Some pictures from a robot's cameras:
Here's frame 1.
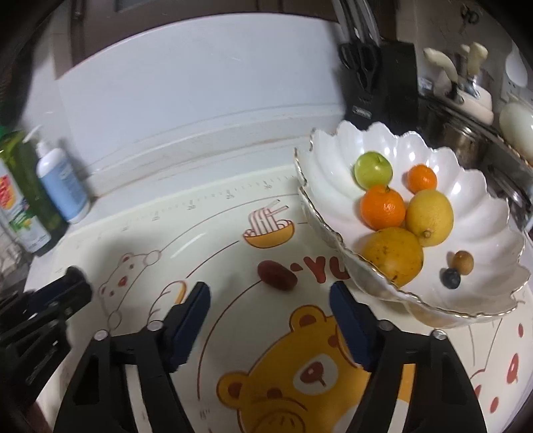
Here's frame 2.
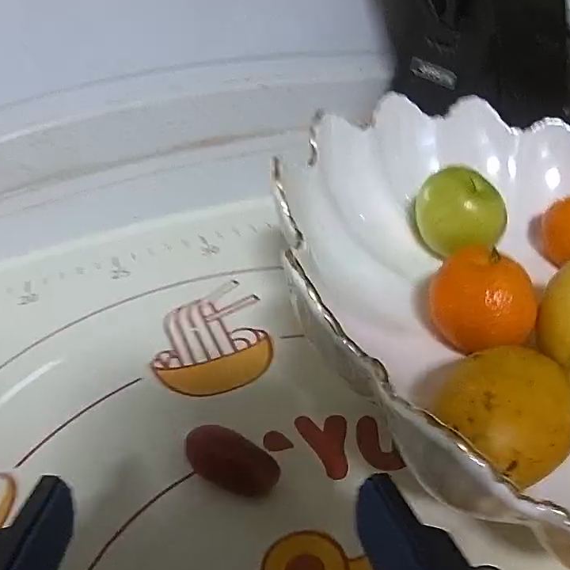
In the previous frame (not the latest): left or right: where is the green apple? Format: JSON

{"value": "right"}

